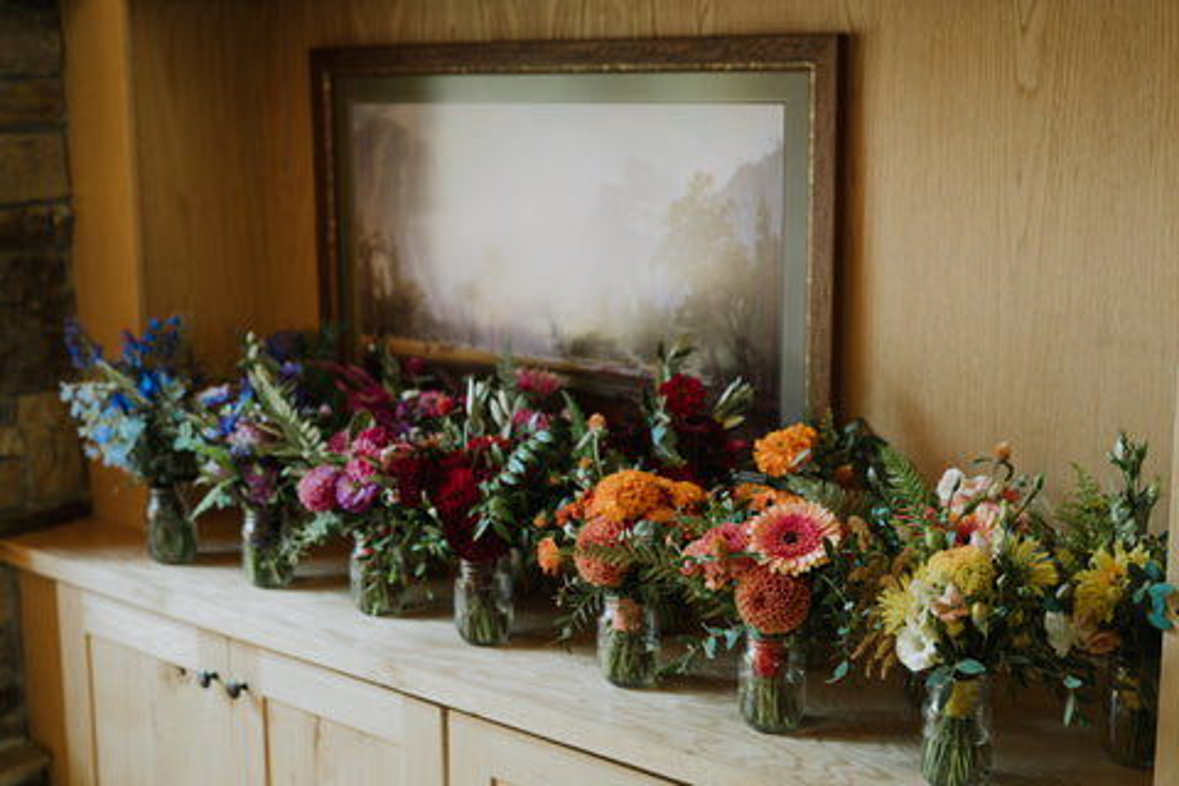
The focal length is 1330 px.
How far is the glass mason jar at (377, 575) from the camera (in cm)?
214.8
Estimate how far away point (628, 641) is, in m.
1.87
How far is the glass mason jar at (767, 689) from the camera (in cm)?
174.3
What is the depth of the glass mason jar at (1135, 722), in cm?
163.1
